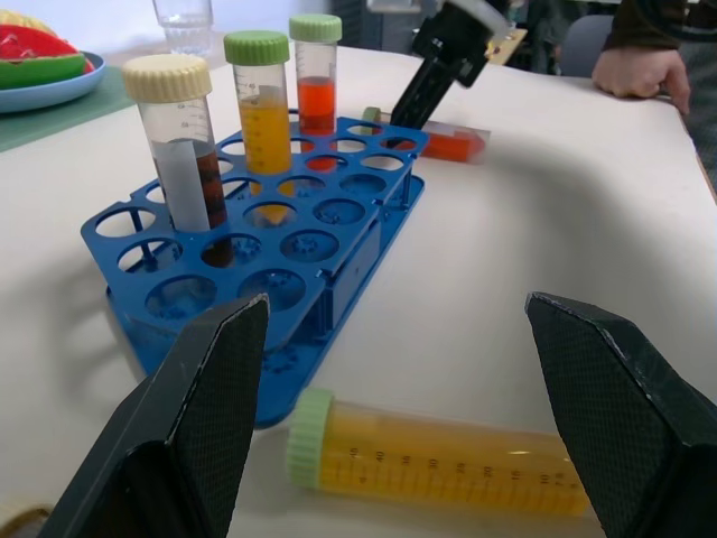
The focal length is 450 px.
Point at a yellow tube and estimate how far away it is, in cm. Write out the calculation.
Position in the image: (448, 460)
Edges: (430, 506), (447, 423)
Apparent span = sqrt((447 - 430)^2 + (506 - 423)^2) = 85 px
True span: about 2.9 cm
Distance = focal length * true span / apparent span = 450 * 2.9 / 85 = 15.4 cm
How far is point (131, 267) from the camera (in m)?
0.214
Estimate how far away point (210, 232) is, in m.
0.214
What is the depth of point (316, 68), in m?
0.295
